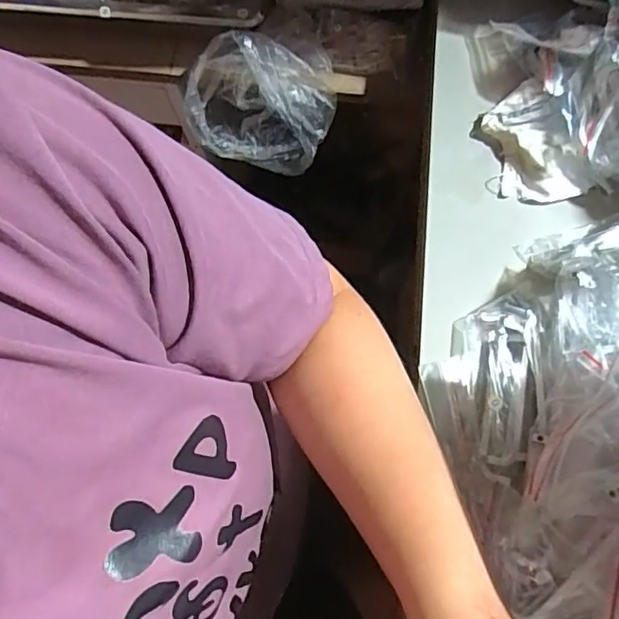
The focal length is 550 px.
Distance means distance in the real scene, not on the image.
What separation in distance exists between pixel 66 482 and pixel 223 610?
148mm

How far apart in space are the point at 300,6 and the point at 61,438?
476 millimetres

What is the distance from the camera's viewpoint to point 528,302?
39.5cm

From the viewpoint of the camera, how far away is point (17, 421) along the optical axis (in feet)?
0.610

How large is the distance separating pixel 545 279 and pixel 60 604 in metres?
0.361

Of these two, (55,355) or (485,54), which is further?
(485,54)

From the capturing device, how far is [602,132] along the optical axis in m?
0.399

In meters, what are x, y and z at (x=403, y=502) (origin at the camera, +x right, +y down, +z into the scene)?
(0.046, 0.093, 0.270)

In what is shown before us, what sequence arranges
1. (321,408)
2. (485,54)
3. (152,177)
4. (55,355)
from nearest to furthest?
1. (55,355)
2. (152,177)
3. (321,408)
4. (485,54)

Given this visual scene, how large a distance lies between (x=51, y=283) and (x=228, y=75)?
0.419m

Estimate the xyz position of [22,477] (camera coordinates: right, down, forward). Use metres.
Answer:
(-0.097, 0.057, 0.191)

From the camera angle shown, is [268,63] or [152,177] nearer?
[152,177]

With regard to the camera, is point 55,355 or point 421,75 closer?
point 55,355

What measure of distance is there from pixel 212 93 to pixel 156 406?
42.6 centimetres

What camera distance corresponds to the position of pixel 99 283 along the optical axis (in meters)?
0.201

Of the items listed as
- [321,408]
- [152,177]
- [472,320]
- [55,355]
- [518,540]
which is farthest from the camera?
[472,320]

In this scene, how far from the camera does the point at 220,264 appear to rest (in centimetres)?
25.6

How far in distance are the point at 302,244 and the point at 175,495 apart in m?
0.154

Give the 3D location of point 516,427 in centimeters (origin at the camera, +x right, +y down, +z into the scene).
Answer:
(13.9, 7.9, 37.2)

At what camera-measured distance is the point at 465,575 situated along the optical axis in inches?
9.68

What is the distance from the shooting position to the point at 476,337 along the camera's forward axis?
400 mm

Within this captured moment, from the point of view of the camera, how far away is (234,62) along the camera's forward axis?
0.527 meters

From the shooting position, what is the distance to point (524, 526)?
13.13 inches
